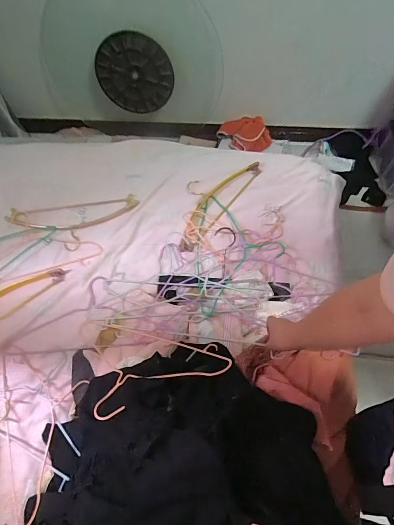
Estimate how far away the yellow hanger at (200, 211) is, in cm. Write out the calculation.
Edges: (257, 161), (181, 251)
Real span ≈ 35.3 cm
Span in the image = √((257 − 181)² + (251 − 161)²) = 118 px
Focal length ≈ 320 px
Depth = focal length × real span ÷ span in the image = 320 × 35.3 ÷ 118 = 95.7 cm
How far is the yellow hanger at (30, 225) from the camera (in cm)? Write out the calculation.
Edges: (5, 219), (139, 203)
Real span ≈ 39.5 cm
Span in the image = √((139 − 5)² + (219 − 203)²) = 135 px
Depth = focal length × real span ÷ span in the image = 320 × 39.5 ÷ 135 = 93.6 cm
